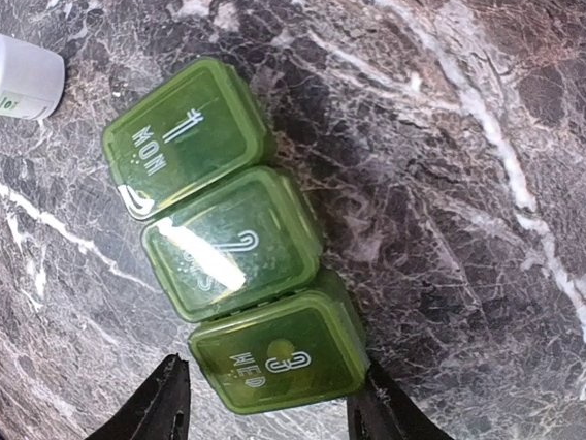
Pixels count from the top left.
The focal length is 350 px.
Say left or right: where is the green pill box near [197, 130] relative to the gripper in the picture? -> Left.
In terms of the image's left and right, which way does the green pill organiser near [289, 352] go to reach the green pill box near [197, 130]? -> Left.
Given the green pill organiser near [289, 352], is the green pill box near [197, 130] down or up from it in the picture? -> Up.
